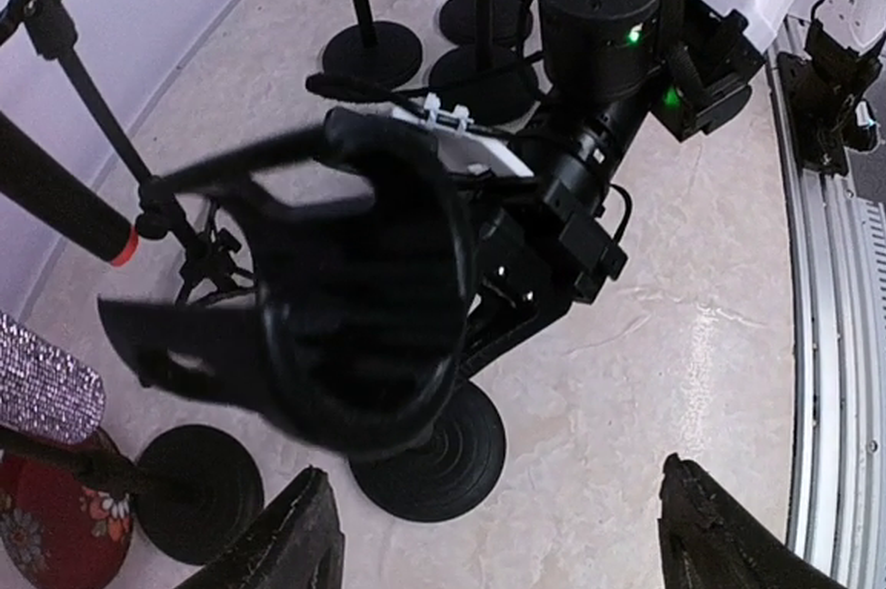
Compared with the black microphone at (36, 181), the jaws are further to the right in the image.
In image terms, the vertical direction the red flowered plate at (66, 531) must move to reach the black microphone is up.
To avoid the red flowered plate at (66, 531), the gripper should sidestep right.
